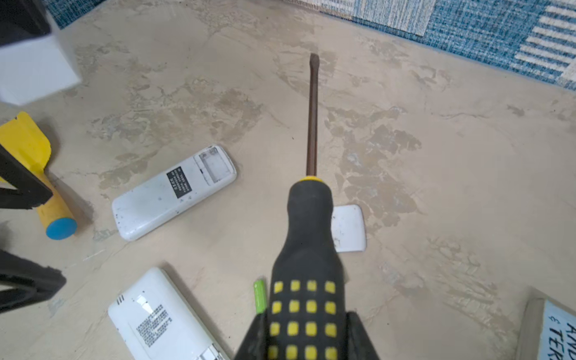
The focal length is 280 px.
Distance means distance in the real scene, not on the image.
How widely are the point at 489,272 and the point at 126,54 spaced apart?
1.909 ft

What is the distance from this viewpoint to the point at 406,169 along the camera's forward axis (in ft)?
1.087

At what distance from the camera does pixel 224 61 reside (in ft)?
1.477

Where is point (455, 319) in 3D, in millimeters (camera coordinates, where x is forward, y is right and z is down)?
(252, 156, 121)

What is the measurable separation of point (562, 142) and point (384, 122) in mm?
225

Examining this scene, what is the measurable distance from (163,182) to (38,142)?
0.189m

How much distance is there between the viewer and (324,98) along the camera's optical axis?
1.301 ft

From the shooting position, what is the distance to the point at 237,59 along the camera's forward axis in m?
0.451

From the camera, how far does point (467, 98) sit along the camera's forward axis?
1.242ft

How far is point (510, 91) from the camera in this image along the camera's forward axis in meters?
0.378

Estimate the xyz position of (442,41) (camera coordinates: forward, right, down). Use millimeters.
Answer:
(454, 263, -220)

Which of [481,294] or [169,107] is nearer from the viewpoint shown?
[481,294]

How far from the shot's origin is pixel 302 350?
0.228ft

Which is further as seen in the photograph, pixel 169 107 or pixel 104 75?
pixel 104 75

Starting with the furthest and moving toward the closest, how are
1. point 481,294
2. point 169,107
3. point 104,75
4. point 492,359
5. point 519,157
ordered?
point 104,75 → point 169,107 → point 519,157 → point 481,294 → point 492,359

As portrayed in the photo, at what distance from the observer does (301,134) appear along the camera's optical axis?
0.367m

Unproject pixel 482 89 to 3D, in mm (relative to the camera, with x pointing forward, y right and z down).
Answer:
(386, 284, -124)

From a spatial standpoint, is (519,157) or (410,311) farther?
(519,157)

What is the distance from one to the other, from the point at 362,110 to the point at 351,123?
0.028 m

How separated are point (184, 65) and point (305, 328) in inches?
18.25

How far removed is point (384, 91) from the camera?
1.295 feet

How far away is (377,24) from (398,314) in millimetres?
451

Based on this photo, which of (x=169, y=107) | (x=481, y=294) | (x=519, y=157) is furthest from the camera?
(x=169, y=107)
